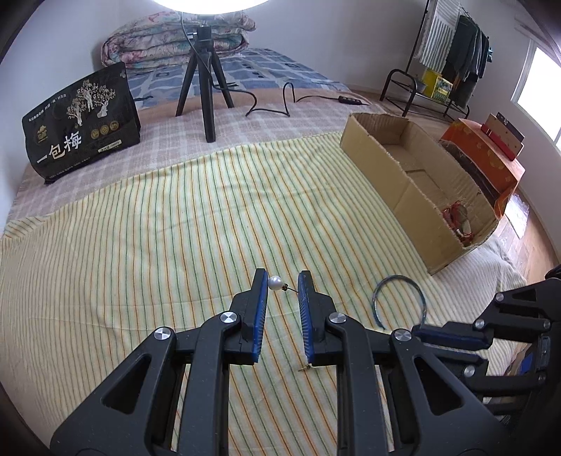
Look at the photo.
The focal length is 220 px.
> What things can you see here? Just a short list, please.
Striped cloth, open box, black bag, tripod, cable, pearl-like item, black ring, gripper
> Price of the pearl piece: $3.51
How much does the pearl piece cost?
$3.51
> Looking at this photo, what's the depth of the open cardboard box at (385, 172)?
I'd estimate 242 millimeters.
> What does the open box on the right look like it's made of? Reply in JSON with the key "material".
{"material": "cardboard"}
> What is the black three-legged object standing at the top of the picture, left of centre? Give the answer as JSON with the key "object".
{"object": "tripod"}
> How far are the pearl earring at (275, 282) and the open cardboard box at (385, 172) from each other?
Close to 204 millimeters.
